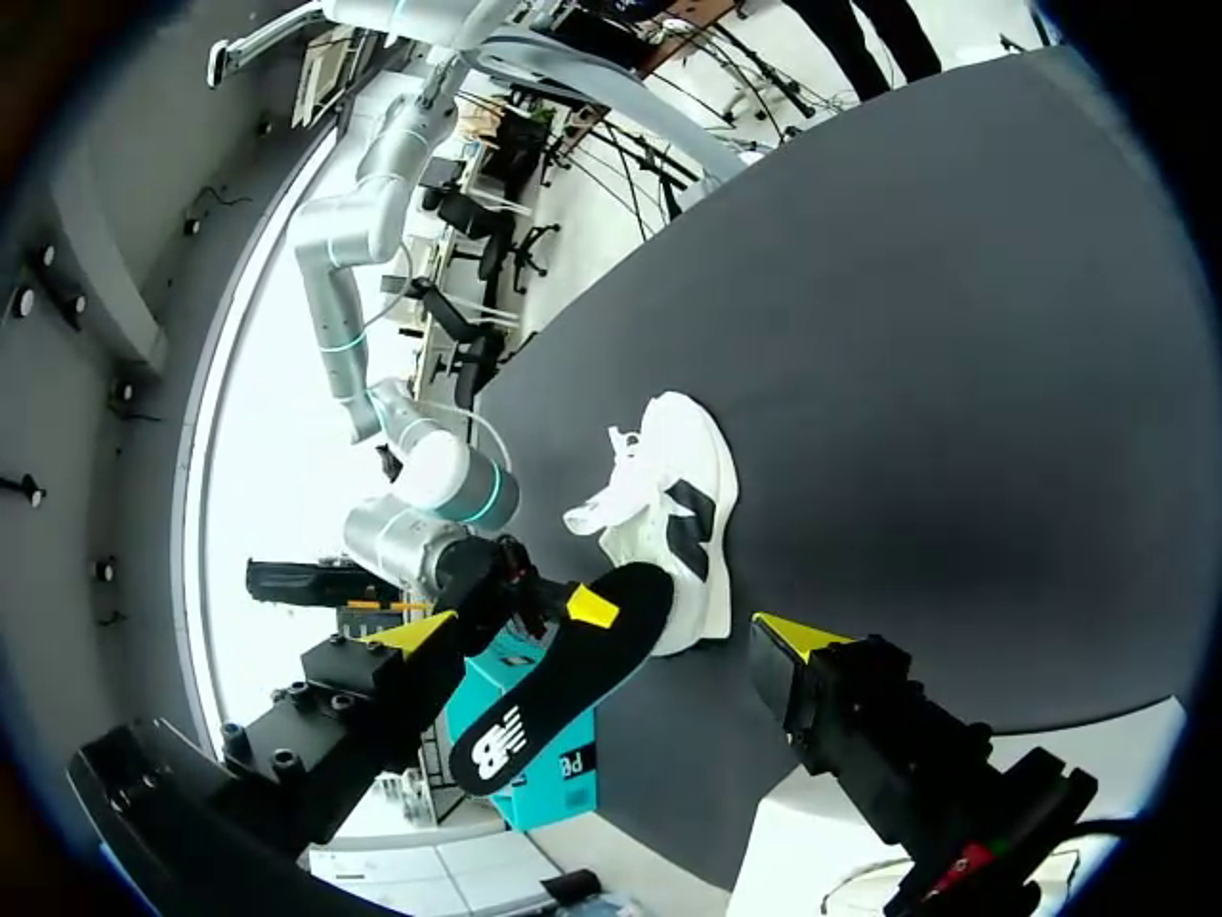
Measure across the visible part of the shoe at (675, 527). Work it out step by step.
True size ≈ 24.1 cm
Edges: (609, 428), (730, 609)
Size in pixels = √((730 − 609)² + (609 − 428)²) = 218 px
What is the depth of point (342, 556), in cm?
249.5
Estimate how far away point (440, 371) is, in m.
2.790
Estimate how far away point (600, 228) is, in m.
2.276
